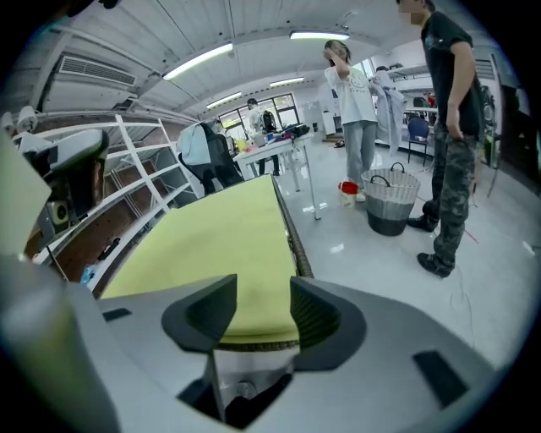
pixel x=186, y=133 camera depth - 34.4 in
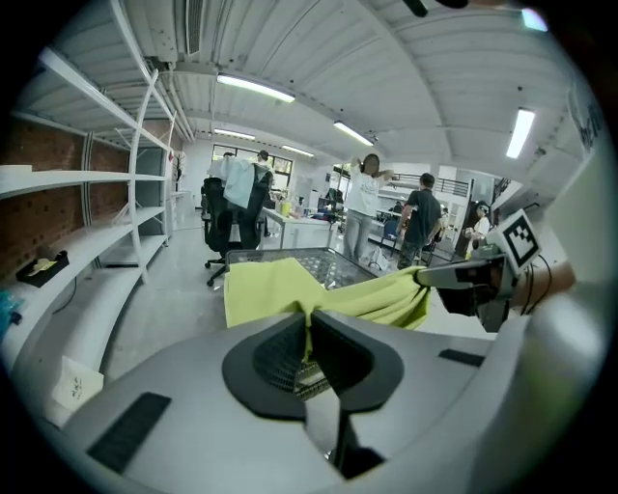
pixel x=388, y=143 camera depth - 121.7 in
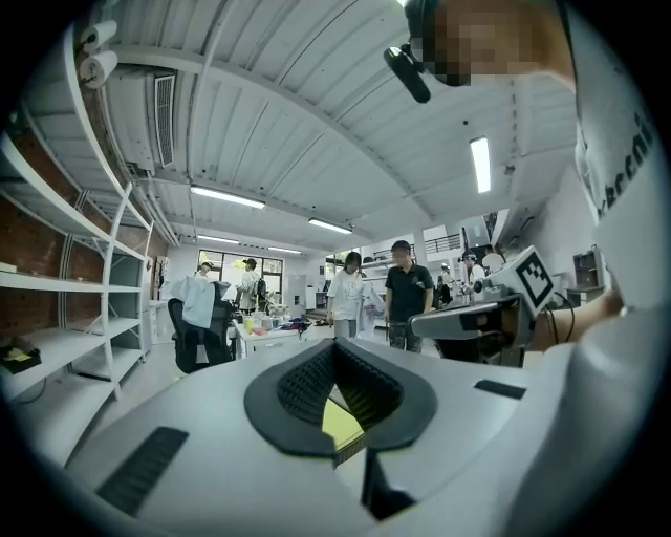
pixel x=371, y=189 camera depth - 105.1 in
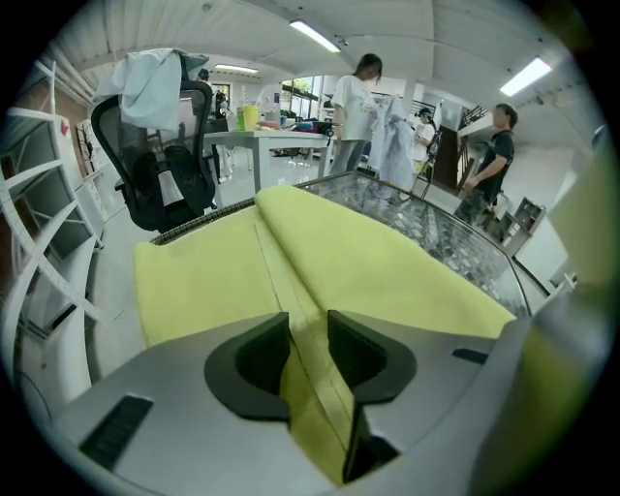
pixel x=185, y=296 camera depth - 4.4 in
